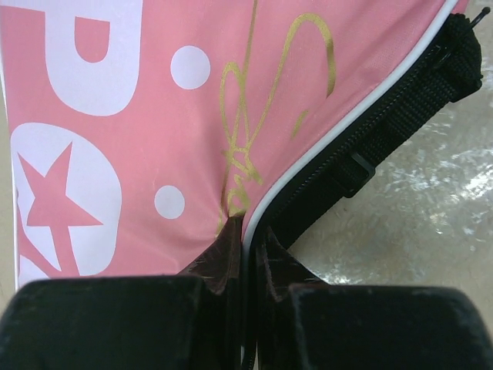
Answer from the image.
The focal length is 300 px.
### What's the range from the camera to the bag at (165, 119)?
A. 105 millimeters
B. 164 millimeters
B.

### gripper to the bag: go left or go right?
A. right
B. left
B.

